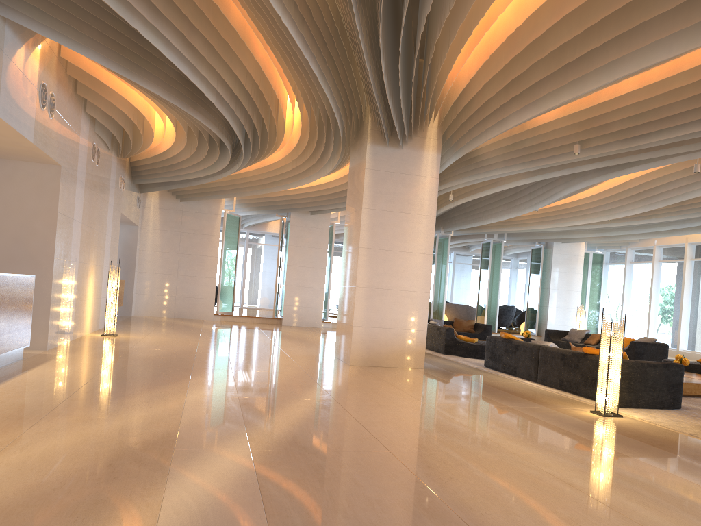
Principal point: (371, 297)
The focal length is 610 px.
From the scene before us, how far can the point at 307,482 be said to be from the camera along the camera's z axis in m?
3.55

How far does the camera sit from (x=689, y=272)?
60.6ft

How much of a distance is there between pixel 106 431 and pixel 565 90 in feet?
19.2

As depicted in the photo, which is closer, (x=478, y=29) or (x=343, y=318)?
(x=478, y=29)

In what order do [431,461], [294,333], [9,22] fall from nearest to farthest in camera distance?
[431,461]
[9,22]
[294,333]

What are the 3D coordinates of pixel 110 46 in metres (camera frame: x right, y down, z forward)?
(-2.94, -2.83, 6.83)

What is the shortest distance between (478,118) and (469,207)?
9271 mm

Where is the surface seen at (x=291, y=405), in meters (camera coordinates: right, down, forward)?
(-0.78, 1.04, 5.87)

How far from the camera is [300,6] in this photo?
18.2ft

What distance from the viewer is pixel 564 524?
126 inches

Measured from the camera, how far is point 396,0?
7388 mm

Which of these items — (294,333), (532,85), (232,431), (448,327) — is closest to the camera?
(232,431)

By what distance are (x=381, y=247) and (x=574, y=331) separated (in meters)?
8.93

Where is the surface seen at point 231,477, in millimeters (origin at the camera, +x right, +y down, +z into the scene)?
(-816, 1044, 3543)

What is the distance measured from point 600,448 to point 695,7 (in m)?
3.75

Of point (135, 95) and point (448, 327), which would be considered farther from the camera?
point (448, 327)

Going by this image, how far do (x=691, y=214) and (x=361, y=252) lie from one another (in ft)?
28.8

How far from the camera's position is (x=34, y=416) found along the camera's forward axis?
4644 millimetres

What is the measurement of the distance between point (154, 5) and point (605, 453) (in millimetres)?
5814

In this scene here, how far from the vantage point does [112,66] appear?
278 inches

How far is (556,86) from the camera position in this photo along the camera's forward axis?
6761 mm

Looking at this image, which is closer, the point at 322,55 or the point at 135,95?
the point at 322,55

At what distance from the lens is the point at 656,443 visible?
546 cm
